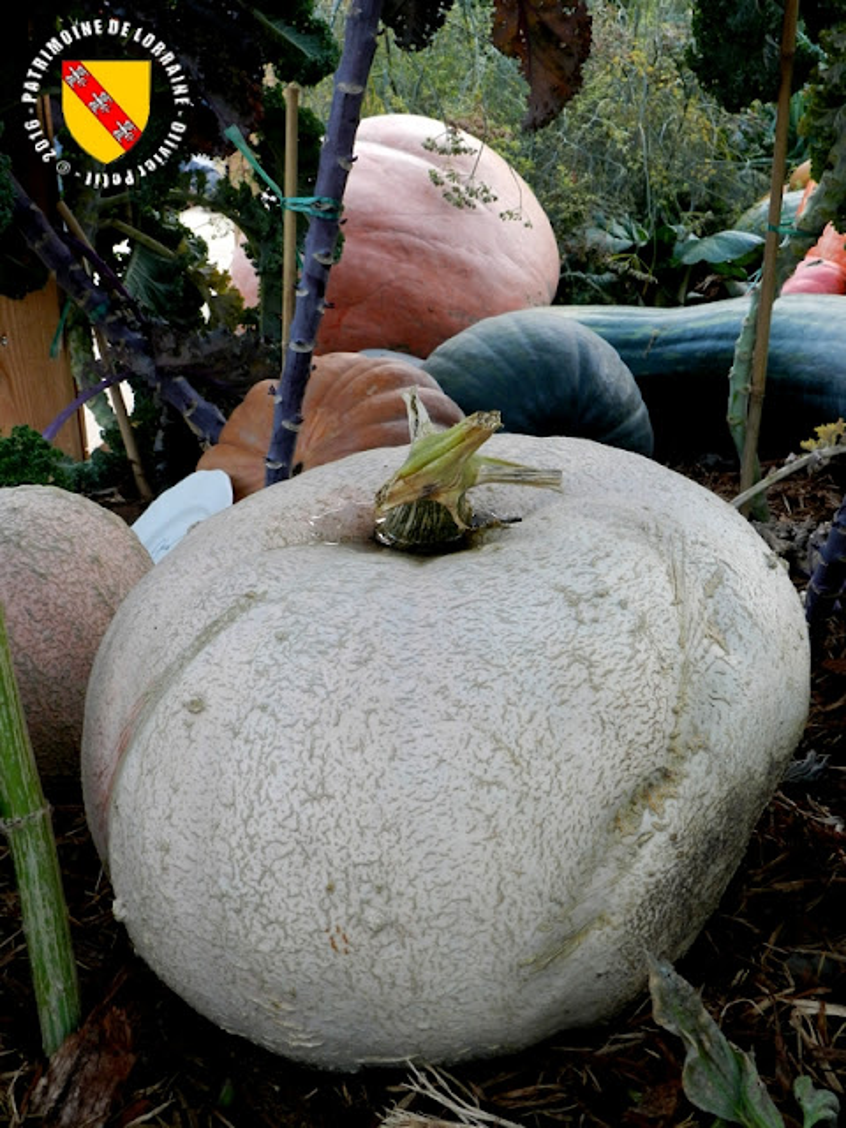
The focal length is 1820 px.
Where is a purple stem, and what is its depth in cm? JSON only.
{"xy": [113, 319], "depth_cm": 211.9}
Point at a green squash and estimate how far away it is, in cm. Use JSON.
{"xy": [543, 379], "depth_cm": 227.2}
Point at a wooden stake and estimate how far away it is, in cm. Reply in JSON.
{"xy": [289, 214], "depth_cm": 186.2}
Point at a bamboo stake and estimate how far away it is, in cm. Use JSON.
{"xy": [113, 390], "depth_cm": 219.0}
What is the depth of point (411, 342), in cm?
272.2
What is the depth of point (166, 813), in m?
1.282
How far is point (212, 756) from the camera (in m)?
1.272
